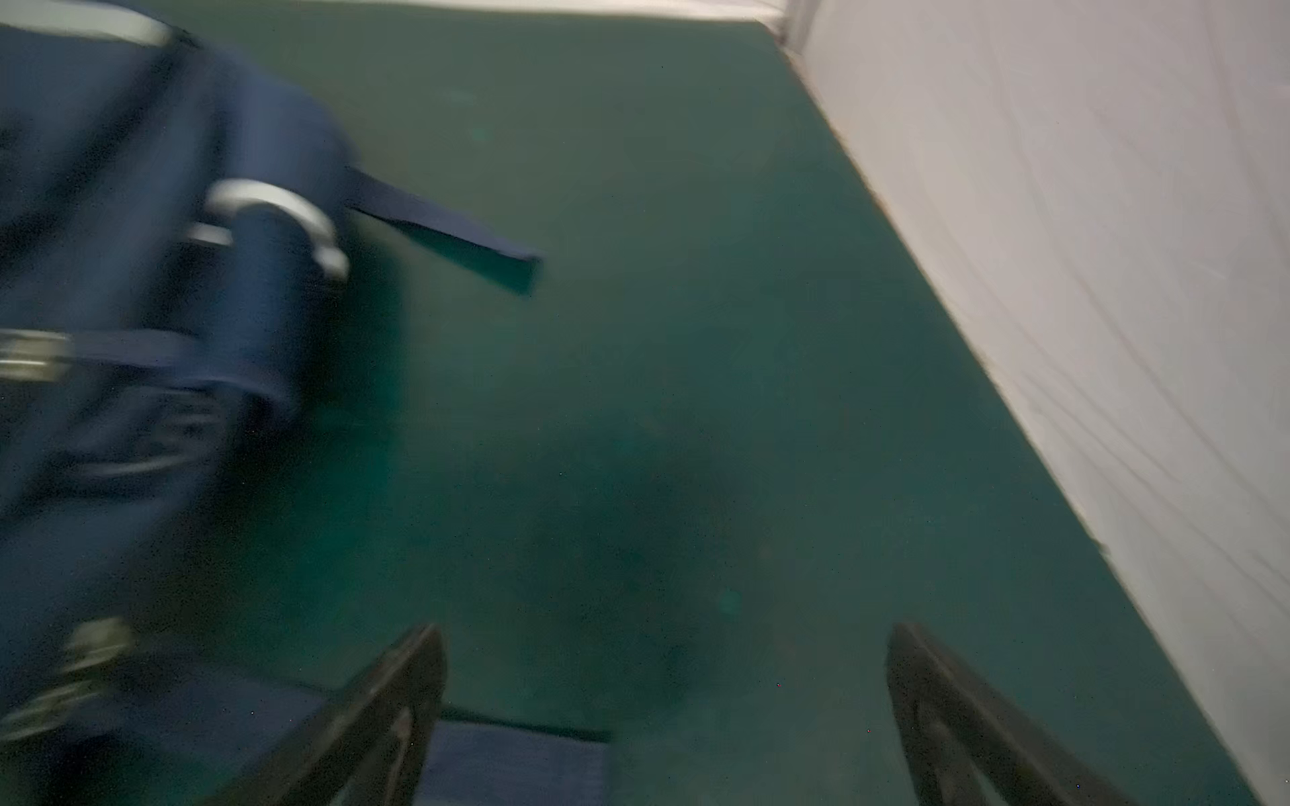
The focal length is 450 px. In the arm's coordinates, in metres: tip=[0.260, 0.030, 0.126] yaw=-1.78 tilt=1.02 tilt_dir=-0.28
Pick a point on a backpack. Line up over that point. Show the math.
Backpack: at (181, 180)
Going straight down, the gripper lands at: (612, 678)
Offset right in the picture ~ -0.195 m
Offset up in the picture ~ 0.164 m
Picture right, in the arm's axes = (cos(yaw), sin(yaw)) = (cos(-1.78), sin(-1.78)) = (-0.208, -0.978)
Picture up, in the arm's axes = (-sin(yaw), cos(yaw)) = (0.978, -0.208)
Move = offset right * picture right + offset up * picture up = -0.195 * (-0.208, -0.978) + 0.164 * (0.978, -0.208) = (0.201, 0.157) m
Goal = tip + move = (0.260, 0.030) + (0.201, 0.157) = (0.461, 0.187) m
Distance to move = sqrt(0.201**2 + 0.157**2) = 0.255 m
Lined up already (within 0.02 m)? 0.255 >= 0.02, so no
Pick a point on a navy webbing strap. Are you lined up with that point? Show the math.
Navy webbing strap: at (378, 199)
Going straight down, the gripper lands at: (612, 678)
Offset right in the picture ~ -0.152 m
Offset up in the picture ~ 0.225 m
Picture right, in the arm's axes = (cos(yaw), sin(yaw)) = (cos(-1.78), sin(-1.78)) = (-0.208, -0.978)
Picture up, in the arm's axes = (-sin(yaw), cos(yaw)) = (0.978, -0.208)
Move = offset right * picture right + offset up * picture up = -0.152 * (-0.208, -0.978) + 0.225 * (0.978, -0.208) = (0.252, 0.102) m
Goal = tip + move = (0.260, 0.030) + (0.252, 0.102) = (0.512, 0.132) m
Distance to move = sqrt(0.252**2 + 0.102**2) = 0.272 m
Lined up (within 0.02 m)? 0.272 >= 0.02, so no
